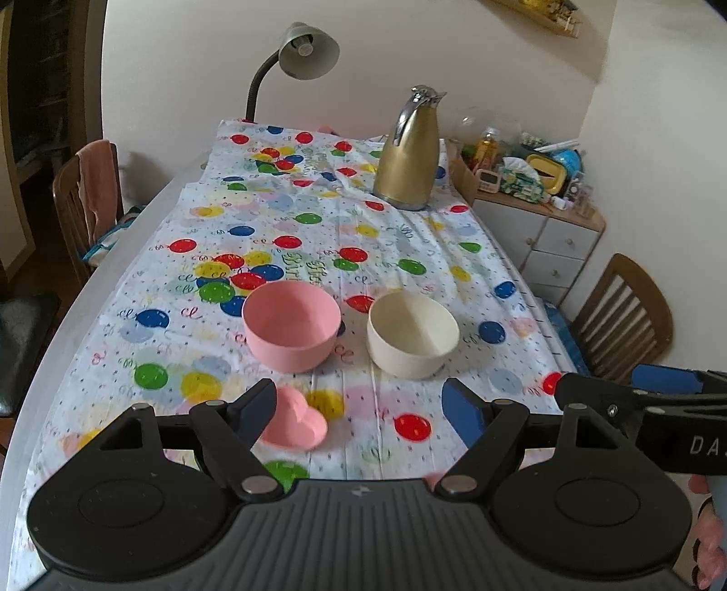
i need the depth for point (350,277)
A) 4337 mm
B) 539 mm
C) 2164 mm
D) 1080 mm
B
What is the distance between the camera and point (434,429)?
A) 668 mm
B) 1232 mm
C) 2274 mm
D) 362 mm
D
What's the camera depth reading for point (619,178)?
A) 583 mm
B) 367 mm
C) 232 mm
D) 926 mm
D
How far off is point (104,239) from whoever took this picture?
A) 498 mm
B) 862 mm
B
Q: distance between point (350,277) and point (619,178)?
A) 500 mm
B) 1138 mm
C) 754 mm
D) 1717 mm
B
